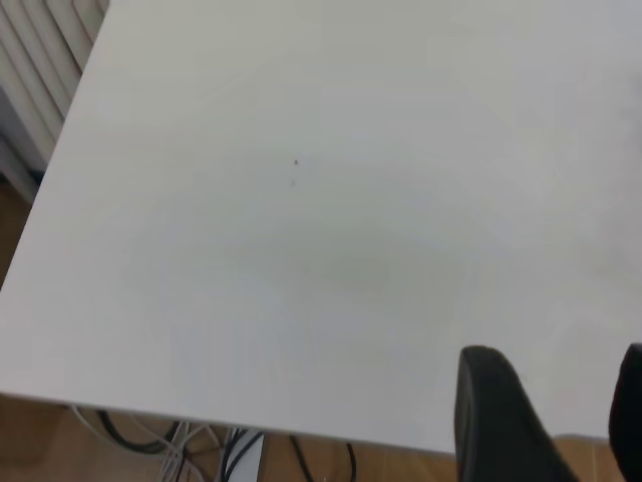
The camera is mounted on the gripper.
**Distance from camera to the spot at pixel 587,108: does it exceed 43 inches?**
Nope

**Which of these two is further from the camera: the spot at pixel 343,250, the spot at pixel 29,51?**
The spot at pixel 29,51

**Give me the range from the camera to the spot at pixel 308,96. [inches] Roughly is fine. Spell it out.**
Twenty-three inches

